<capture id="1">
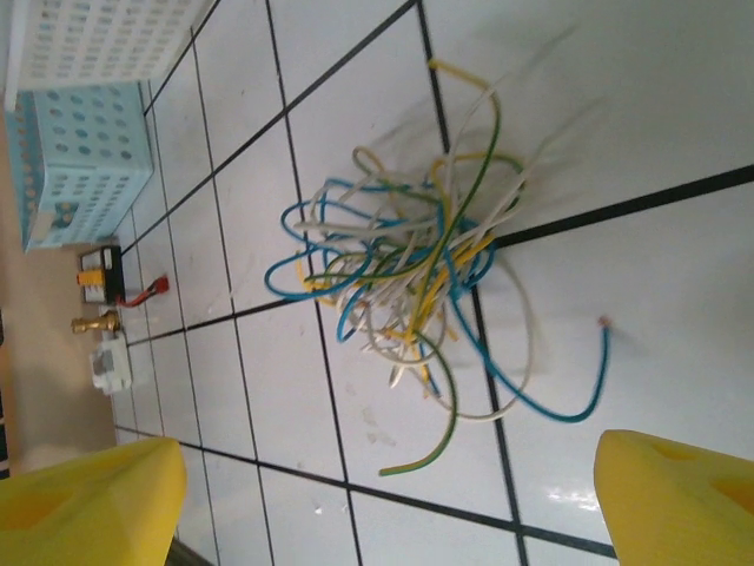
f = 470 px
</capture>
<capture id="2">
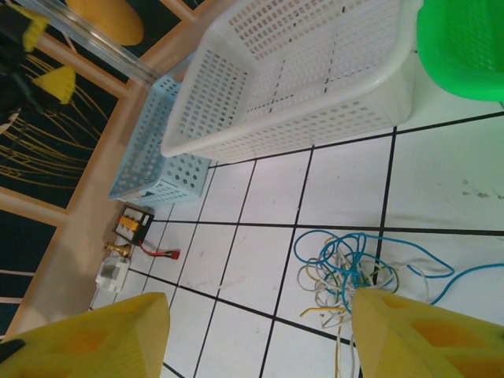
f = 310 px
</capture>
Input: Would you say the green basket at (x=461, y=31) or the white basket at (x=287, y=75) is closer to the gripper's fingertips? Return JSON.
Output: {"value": "green basket"}
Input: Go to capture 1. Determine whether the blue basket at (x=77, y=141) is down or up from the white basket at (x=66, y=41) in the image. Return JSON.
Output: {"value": "down"}
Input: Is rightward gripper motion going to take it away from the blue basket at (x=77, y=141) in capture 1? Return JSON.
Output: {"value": true}
